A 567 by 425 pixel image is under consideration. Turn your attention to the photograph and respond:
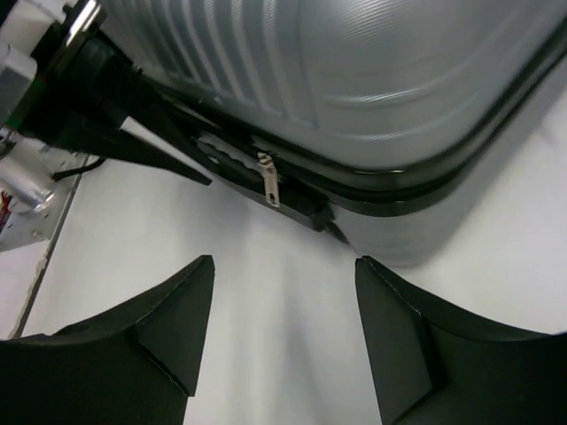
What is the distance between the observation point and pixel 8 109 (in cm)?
16.4

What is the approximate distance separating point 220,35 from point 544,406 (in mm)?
181

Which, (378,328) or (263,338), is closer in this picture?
(378,328)

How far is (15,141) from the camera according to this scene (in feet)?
1.42

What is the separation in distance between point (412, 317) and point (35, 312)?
42.1 cm

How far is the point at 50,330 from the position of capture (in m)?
0.35

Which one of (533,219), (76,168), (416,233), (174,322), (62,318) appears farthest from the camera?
(76,168)

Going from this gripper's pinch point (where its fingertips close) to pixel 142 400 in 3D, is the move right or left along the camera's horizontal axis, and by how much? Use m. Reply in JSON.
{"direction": "left", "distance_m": 0.031}

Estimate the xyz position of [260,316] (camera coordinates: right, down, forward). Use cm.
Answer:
(-2.5, 8.3, 29.0)

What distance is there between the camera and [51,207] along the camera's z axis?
1.510 ft

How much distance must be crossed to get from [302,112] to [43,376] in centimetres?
14.2

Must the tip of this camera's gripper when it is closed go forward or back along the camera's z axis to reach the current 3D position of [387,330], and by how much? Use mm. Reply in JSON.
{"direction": "back", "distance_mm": 44}

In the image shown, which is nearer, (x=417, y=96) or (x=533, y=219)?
(x=417, y=96)

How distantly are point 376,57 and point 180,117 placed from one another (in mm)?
193

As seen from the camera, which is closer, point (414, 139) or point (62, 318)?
point (414, 139)

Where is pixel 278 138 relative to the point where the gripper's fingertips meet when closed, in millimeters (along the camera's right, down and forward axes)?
(-4, -66, 49)

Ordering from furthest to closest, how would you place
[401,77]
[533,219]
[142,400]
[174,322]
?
1. [533,219]
2. [401,77]
3. [174,322]
4. [142,400]

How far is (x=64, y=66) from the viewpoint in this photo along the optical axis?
0.552ft

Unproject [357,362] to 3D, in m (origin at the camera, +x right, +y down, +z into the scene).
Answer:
(0.048, 0.104, 0.247)

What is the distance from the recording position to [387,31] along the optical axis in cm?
11.5

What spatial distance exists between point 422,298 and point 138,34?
25.5 cm

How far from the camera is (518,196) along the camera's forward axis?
28.3 centimetres

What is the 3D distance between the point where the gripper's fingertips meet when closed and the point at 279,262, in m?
0.17

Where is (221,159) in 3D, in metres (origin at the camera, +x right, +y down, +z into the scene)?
(-0.051, -0.043, 0.262)

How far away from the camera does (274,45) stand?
0.14 m

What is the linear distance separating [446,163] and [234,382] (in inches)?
8.52

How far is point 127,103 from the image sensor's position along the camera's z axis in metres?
0.20
